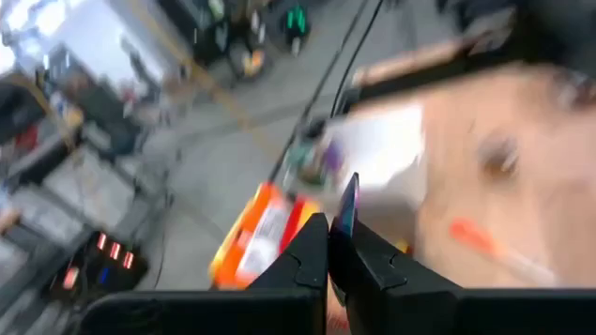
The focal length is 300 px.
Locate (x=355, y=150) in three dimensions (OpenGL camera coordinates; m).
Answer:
(0.099, 0.029, -0.526)

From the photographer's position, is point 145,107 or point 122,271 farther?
point 145,107

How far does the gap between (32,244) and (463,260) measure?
9.213 feet

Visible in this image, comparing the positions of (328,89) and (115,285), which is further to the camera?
(328,89)

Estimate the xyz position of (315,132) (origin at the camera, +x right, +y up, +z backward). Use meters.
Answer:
(0.027, 0.053, -0.462)

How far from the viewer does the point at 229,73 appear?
14.839ft

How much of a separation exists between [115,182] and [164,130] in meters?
1.48

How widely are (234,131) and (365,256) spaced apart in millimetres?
3436

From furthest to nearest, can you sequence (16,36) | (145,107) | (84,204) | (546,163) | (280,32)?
(280,32), (145,107), (16,36), (84,204), (546,163)

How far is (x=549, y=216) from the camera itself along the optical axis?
12.24 inches

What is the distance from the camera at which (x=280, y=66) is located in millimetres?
4322

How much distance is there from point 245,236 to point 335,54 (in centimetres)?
353.6

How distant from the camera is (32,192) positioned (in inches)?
93.45

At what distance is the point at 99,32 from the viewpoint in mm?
3583

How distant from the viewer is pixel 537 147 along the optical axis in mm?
377

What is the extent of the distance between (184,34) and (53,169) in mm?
2541

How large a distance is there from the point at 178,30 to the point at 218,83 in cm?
91.1

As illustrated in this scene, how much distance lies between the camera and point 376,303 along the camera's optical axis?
6.3 cm

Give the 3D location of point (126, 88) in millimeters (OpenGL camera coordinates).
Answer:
(-2119, 972, -3741)

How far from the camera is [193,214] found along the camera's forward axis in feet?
8.12

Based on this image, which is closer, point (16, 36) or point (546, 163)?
point (546, 163)

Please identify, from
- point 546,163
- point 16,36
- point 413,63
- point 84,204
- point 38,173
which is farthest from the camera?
point 16,36

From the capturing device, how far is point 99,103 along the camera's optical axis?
2936 mm
